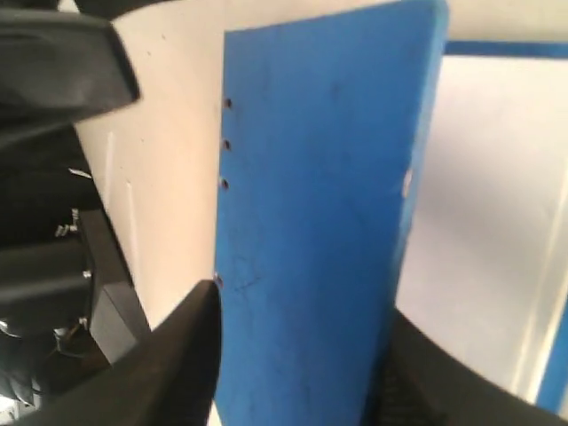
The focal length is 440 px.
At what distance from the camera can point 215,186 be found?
0.27 m

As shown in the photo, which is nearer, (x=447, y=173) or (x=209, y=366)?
(x=209, y=366)

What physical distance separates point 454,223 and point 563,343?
4.1cm

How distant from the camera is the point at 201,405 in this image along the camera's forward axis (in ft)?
0.32

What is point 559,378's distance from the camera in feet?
0.37

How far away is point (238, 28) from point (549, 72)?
0.17 meters

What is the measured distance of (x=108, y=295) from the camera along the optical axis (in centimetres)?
43.6

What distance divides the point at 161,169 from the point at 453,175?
0.26 metres

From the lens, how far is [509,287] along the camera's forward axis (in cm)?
12.3

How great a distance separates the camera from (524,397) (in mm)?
122

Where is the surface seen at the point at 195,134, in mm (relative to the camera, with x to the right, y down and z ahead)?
(-58, -40, 292)

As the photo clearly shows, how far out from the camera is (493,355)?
128mm

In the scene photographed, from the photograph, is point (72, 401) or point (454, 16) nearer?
point (72, 401)

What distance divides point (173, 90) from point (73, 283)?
0.25 m

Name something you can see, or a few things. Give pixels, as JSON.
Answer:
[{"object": "blue cover", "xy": [311, 177]}]

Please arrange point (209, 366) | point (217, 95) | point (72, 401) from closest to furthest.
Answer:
point (72, 401)
point (209, 366)
point (217, 95)

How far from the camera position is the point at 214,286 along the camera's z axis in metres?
0.11

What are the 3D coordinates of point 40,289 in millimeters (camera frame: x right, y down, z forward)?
(-241, 95, 439)
